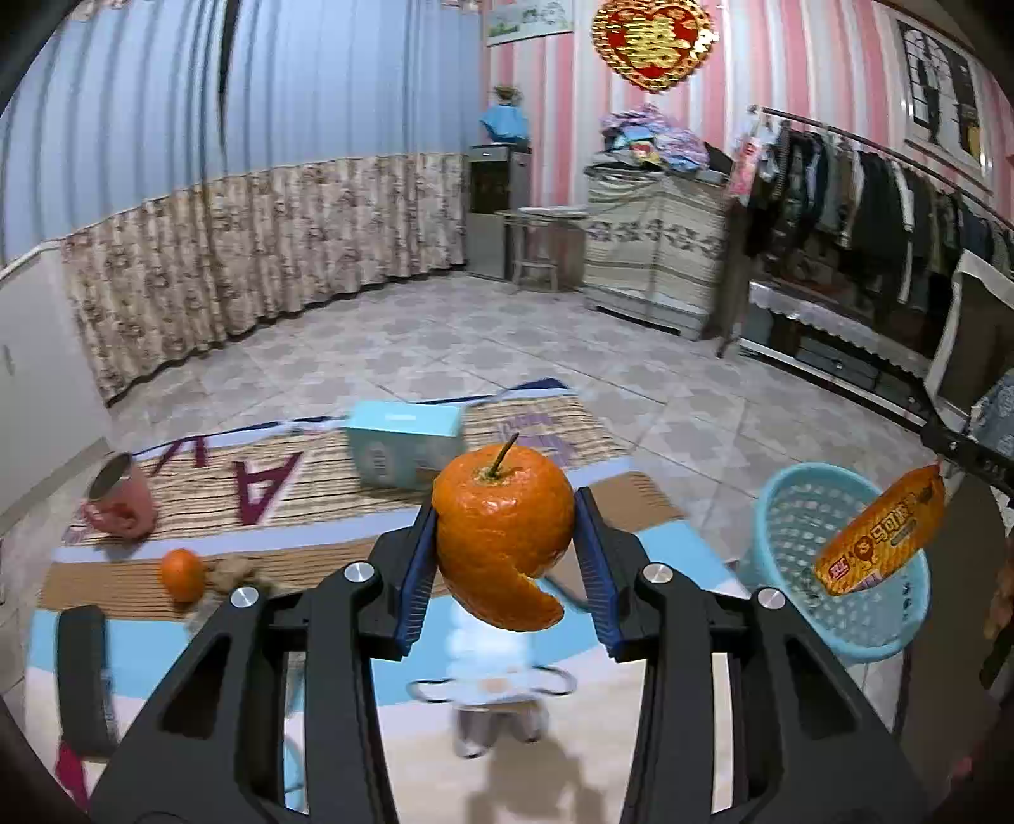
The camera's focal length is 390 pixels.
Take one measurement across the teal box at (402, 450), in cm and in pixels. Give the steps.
Actual size ≈ 8.1 cm
Edge pixels: (401, 487), (405, 403)
Size in pixels = √((405 - 401)² + (487 - 403)²) = 84 px
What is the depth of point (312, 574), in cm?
27.2
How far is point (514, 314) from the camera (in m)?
2.21
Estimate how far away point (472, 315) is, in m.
2.17
